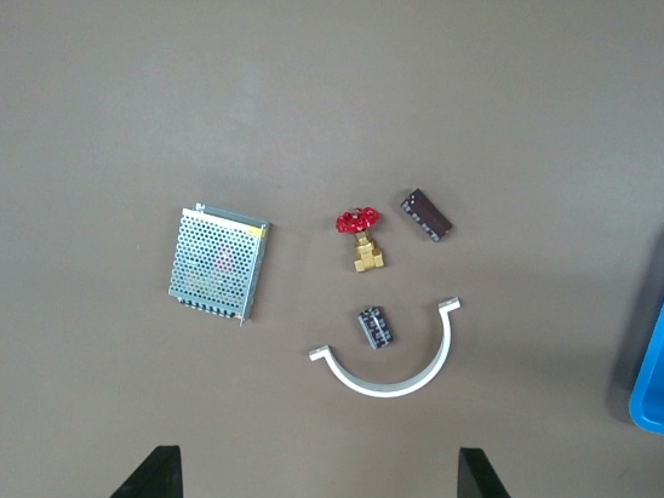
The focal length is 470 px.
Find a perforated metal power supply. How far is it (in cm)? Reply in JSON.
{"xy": [218, 259], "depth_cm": 57.1}
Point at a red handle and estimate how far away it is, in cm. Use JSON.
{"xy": [358, 221], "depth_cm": 54.3}
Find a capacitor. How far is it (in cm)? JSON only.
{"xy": [376, 325], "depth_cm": 58.1}
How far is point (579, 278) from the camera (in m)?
0.571
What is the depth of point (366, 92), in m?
0.549
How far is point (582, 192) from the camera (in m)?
0.551
